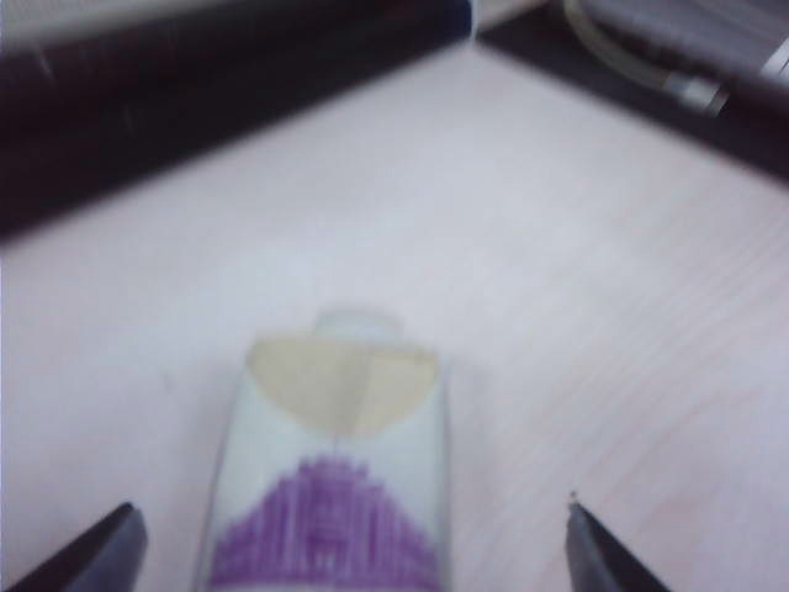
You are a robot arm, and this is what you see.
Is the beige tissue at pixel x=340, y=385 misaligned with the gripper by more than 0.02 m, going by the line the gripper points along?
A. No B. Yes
A
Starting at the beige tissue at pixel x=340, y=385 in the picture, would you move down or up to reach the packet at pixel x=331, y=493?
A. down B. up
A
